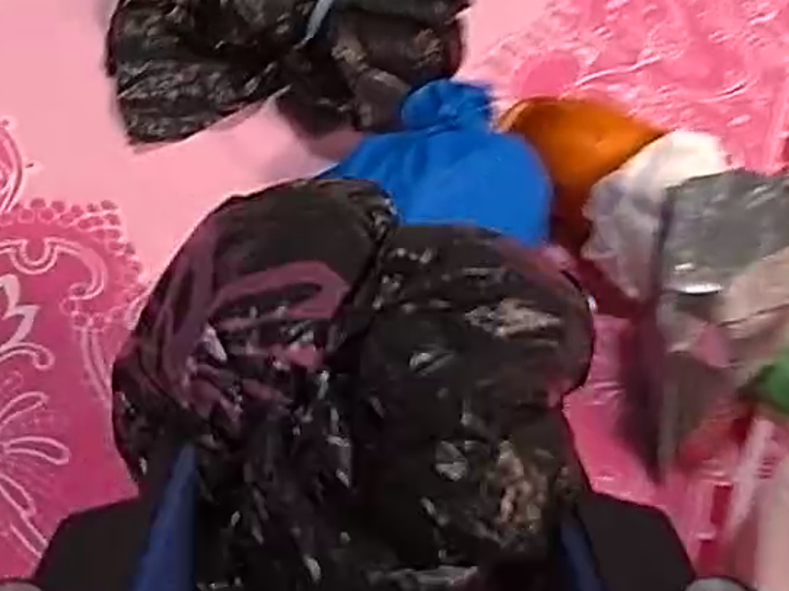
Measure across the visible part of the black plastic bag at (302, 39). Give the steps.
Physical span ≈ 12.1 cm
Edge pixels: (107, 41), (461, 38)
Span in pixels = √((461 - 107)² + (41 - 38)²) = 354 px
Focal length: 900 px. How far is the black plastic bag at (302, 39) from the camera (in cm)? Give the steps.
Depth = focal length · physical span / span in pixels = 900 · 12.1 / 354 = 30.8 cm
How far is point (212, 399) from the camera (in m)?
0.112
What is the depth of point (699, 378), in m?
0.218
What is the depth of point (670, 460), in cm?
23.2
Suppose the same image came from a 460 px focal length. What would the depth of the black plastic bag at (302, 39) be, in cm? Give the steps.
Depth = focal length · physical span / span in pixels = 460 · 12.1 / 354 = 15.7 cm
